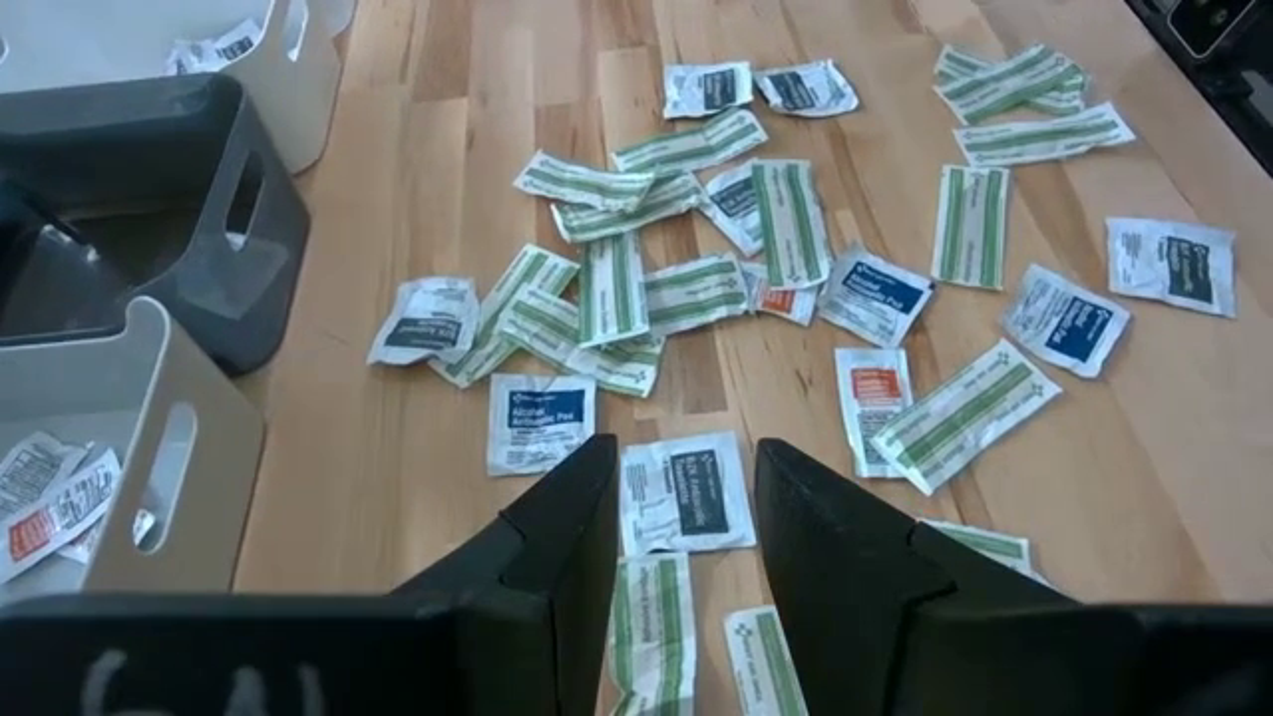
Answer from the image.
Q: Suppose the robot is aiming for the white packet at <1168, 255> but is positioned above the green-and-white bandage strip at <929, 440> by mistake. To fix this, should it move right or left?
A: Right
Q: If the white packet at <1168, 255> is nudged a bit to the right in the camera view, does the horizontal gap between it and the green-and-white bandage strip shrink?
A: No
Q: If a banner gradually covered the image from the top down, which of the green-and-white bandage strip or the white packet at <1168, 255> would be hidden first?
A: The white packet
